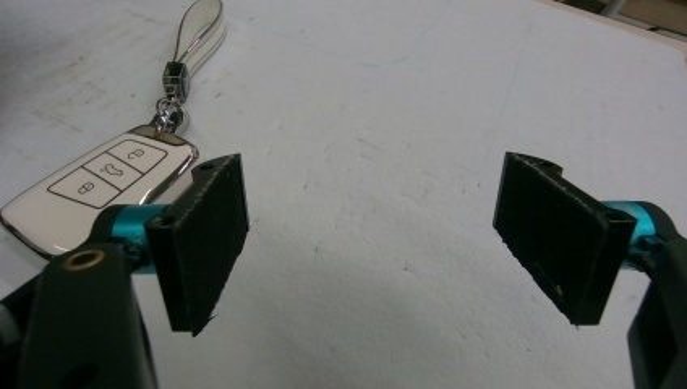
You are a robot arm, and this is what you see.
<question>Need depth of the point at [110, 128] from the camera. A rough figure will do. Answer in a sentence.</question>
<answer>Measured from the camera, the point at [110, 128] is 0.17 m away.</answer>
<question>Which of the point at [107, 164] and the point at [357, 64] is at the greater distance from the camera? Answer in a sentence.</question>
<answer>Of the pair the point at [107, 164] and the point at [357, 64], the one farther out is the point at [357, 64].</answer>
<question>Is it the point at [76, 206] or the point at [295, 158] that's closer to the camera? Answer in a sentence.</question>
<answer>Comparing the point at [76, 206] and the point at [295, 158], the smaller distance from the camera belongs to the point at [76, 206].</answer>
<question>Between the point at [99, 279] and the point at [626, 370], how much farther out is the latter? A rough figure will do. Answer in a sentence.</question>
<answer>The point at [626, 370] sits deeper in the scene than the point at [99, 279], by 0.07 m.</answer>
